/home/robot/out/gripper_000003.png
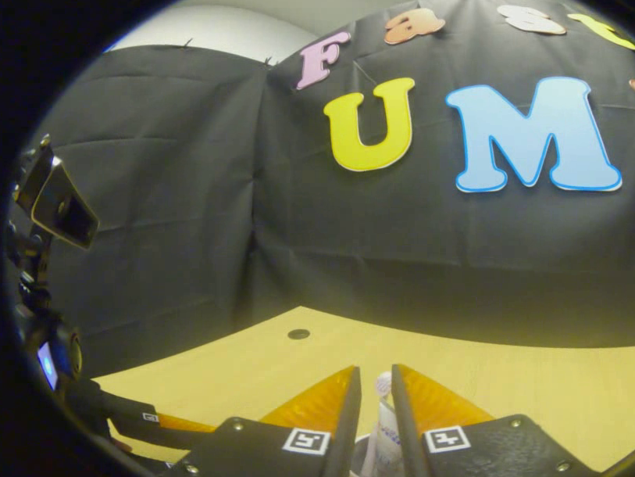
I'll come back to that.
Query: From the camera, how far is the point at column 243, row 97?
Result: 0.988 m
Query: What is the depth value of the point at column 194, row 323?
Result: 0.842 m
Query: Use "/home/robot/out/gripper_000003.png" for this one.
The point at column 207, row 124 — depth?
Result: 0.900 m
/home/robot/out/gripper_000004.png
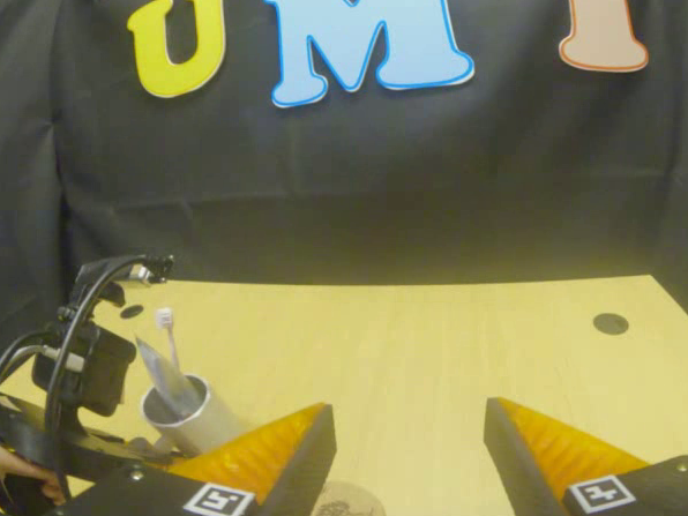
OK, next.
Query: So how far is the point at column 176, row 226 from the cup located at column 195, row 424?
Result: 0.646 m
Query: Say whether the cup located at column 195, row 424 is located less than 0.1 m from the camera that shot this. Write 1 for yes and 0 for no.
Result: 0
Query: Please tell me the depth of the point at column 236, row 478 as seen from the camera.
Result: 0.090 m
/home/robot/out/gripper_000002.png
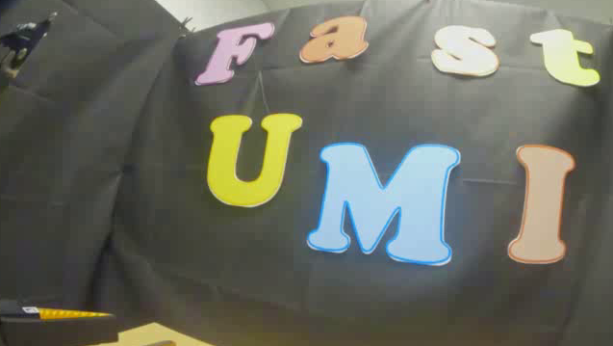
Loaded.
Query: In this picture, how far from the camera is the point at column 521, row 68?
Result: 0.671 m
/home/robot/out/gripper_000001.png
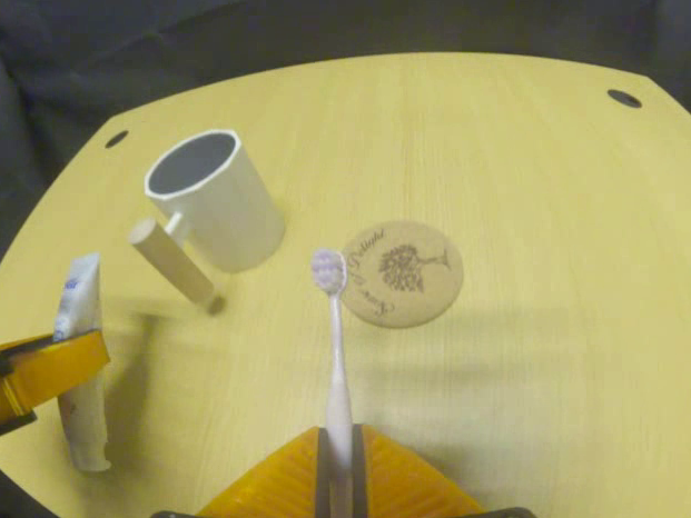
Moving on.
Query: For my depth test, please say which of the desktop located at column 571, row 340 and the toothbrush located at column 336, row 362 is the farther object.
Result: the desktop
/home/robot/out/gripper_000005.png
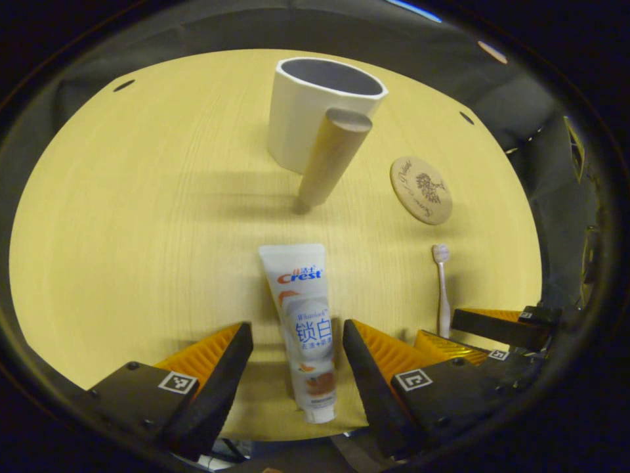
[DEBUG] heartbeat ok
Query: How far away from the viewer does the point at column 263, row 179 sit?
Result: 0.192 m
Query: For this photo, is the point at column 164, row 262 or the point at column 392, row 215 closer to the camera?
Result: the point at column 164, row 262
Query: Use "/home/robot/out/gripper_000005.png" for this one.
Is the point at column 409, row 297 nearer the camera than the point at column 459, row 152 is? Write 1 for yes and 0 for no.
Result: 1
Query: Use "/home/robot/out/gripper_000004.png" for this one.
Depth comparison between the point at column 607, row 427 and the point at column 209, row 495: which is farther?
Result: the point at column 607, row 427
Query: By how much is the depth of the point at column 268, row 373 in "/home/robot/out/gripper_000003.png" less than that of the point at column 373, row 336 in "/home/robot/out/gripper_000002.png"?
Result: 0.216 m
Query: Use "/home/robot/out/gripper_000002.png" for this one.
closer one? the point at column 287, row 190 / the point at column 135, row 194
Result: the point at column 287, row 190
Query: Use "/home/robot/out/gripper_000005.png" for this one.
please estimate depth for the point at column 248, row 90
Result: 0.227 m
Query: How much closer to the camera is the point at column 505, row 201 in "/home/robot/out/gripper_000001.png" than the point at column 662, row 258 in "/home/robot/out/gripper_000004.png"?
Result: 0.184 m
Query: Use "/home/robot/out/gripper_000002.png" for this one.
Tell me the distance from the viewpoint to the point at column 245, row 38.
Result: 1.132 m
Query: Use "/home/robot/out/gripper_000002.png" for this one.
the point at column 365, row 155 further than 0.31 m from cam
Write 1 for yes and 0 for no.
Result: 1
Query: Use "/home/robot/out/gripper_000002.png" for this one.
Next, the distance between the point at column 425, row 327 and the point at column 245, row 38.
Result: 1.274 m
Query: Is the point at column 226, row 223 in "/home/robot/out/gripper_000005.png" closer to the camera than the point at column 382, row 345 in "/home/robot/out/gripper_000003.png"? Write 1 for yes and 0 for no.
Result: 1
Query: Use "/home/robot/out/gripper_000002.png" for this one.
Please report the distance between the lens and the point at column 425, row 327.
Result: 0.581 m
